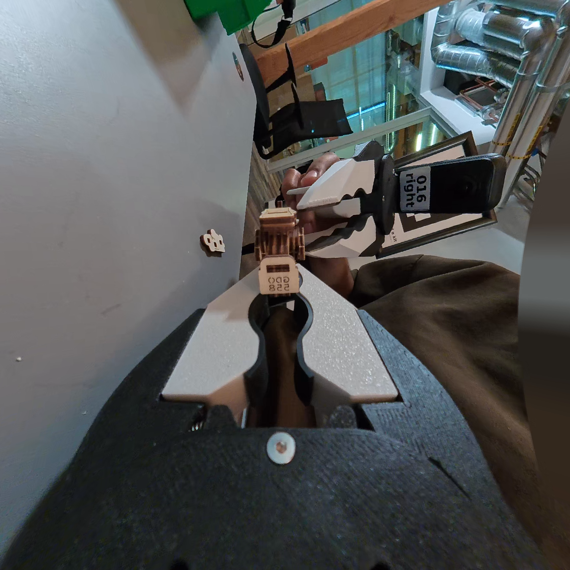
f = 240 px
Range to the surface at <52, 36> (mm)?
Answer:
90
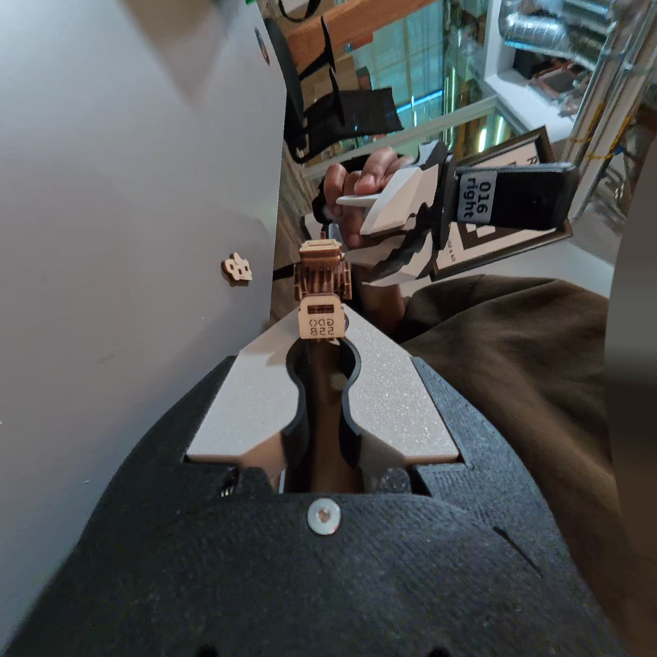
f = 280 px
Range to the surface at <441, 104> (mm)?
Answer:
4681
